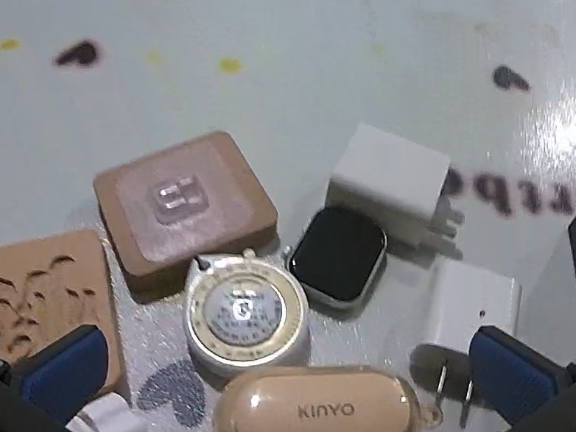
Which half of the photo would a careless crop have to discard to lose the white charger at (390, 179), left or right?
right
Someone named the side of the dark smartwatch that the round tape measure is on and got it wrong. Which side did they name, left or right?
right
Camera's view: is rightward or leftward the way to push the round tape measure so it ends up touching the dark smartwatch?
rightward
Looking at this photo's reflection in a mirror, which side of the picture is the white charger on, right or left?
left
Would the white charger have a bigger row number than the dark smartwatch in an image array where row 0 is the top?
no
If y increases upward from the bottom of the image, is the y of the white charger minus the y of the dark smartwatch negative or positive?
positive
